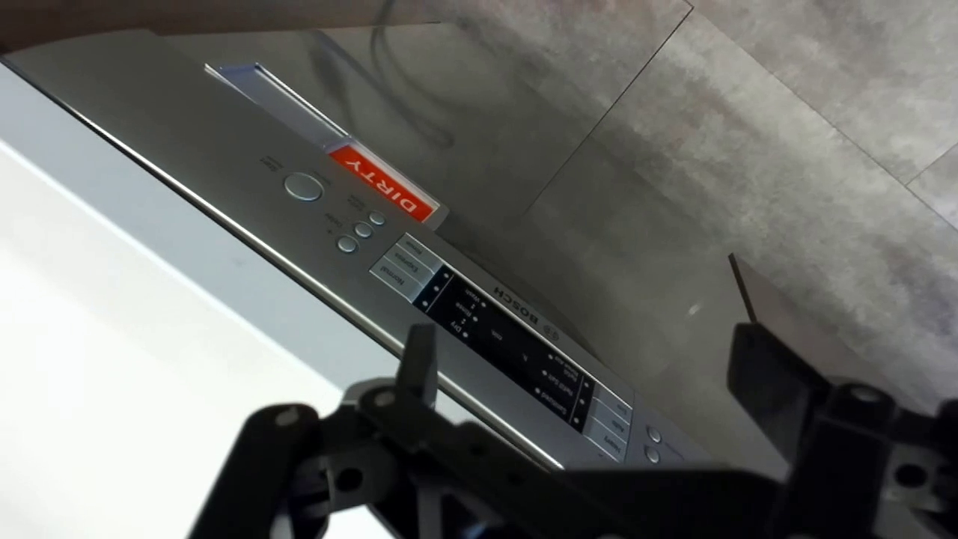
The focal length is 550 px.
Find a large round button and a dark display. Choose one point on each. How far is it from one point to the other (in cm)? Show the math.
Large round button: at (303, 186), depth ≈ 30.9 cm
Dark display: at (501, 344), depth ≈ 31.5 cm
Gap in the image plane ≈ 14.3 cm
Depth gap = 31.5 − 30.9 = 0.6 cm
Total distance = √(gap in the image plane² + depth gap²) = √(14.3² + 0.6²) = 14.3 cm
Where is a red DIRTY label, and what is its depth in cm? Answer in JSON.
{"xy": [383, 183], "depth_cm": 37.7}
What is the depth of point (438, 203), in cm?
39.2
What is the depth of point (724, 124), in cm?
93.7
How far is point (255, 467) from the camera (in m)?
0.094
